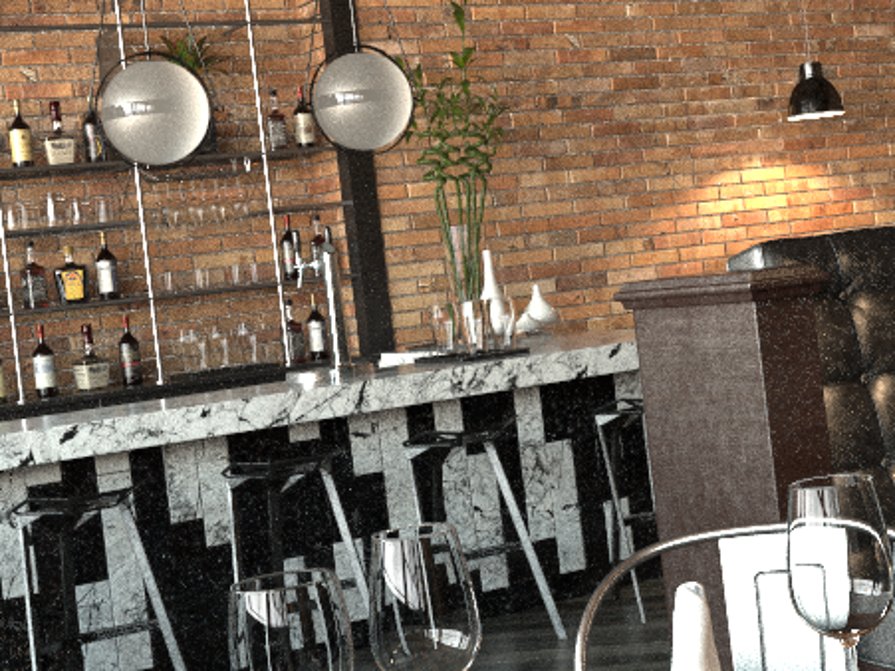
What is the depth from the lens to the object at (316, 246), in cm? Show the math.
Edge pixels: (318, 216), (318, 275)
True size across the line of sight: about 26.5 cm
Size in pixels = 275 - 216 = 59 px
Focal length: about 1760 px
Depth = focal length * true size / size in pixels = 1760 * 26.5 / 59 = 790.5 cm
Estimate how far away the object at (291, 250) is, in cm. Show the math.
Edge pixels: (287, 216), (295, 285)
True size across the line of sight: about 30.7 cm
Size in pixels = sqrt((295 - 287)^2 + (285 - 216)^2) = 69 px
Depth = focal length * true size / size in pixels = 1760 * 30.7 / 69 = 783.1 cm
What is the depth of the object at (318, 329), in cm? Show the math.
Edge pixels: (313, 303), (320, 362)
True size across the line of sight: about 27.0 cm
Size in pixels = sqrt((320 - 313)^2 + (362 - 303)^2) = 59 px
Depth = focal length * true size / size in pixels = 1760 * 27.0 / 59 = 805.4 cm
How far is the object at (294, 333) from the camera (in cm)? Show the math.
Edge pixels: (288, 300), (295, 365)
True size across the line of sight: about 29.0 cm
Size in pixels = sqrt((295 - 288)^2 + (365 - 300)^2) = 65 px
Depth = focal length * true size / size in pixels = 1760 * 29.0 / 65 = 785.2 cm
